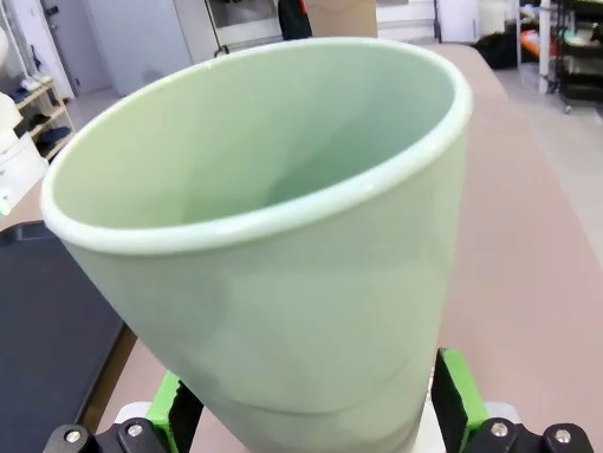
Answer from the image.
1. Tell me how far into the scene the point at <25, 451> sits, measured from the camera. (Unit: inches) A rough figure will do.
Roughly 7 inches.
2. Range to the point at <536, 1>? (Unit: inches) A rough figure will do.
It's 91 inches away.
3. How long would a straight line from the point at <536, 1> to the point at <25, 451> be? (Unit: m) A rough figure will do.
I get 3.22 metres.
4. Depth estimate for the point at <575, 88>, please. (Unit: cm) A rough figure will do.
203 centimetres from the camera.
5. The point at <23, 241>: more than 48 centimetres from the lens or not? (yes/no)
No.
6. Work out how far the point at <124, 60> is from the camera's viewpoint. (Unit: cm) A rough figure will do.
I'd say 358 centimetres.
